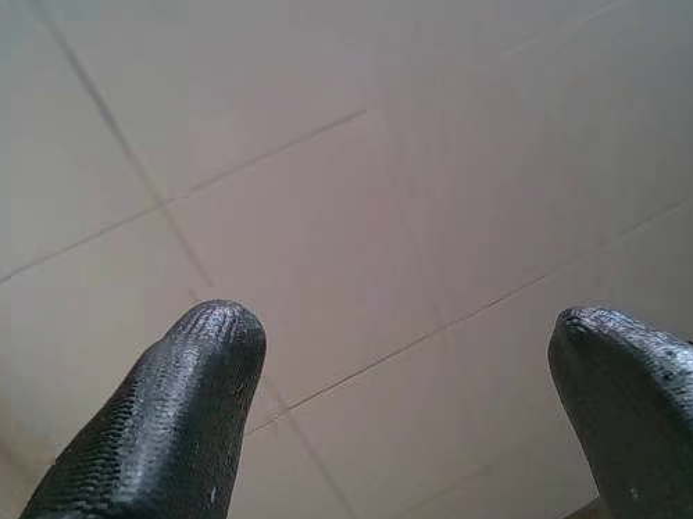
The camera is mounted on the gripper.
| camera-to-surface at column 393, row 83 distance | 0.44 m. |
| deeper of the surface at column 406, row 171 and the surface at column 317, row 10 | The surface at column 406, row 171. |
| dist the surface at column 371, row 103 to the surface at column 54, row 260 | 0.26 m. |
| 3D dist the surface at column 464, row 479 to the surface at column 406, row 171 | 0.43 m. |
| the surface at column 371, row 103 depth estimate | 0.44 m. |
